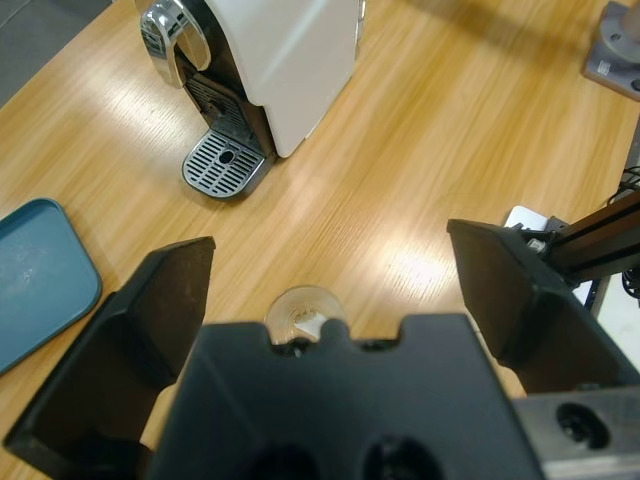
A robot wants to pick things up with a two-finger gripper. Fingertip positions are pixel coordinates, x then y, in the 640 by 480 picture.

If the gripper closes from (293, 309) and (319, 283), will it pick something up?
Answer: No

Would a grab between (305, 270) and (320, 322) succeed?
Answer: Yes

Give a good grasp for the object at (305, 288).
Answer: [[305, 280], [309, 312]]

